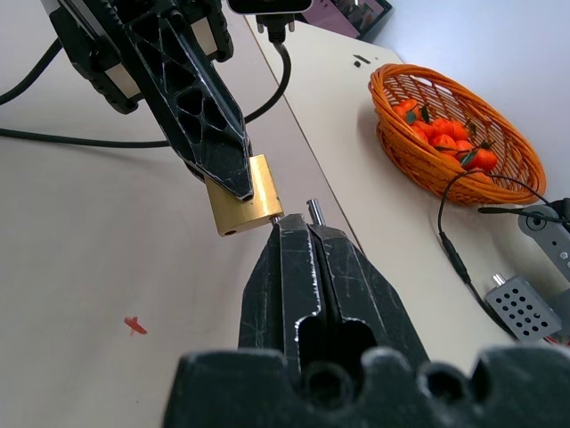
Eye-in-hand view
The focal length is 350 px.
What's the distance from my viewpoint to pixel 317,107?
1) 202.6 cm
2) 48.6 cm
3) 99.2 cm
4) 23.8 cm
2)
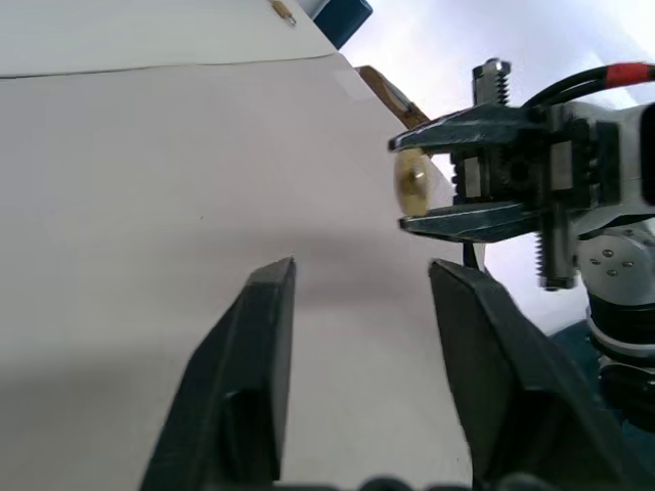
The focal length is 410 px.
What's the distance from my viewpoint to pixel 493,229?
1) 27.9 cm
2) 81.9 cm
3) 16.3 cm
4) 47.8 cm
3)
